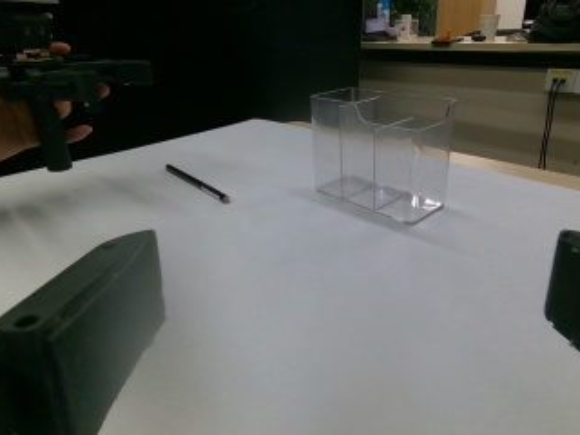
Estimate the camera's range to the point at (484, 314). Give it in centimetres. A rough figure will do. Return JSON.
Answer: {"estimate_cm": 23}
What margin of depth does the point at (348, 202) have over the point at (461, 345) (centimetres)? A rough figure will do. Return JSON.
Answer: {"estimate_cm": 18}
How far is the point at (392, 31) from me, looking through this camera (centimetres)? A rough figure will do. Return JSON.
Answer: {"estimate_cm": 190}
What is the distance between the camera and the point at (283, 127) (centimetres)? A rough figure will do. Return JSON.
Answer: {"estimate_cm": 68}
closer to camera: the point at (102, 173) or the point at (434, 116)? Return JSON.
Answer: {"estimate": "point at (434, 116)"}
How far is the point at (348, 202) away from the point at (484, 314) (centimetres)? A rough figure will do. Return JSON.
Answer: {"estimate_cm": 19}
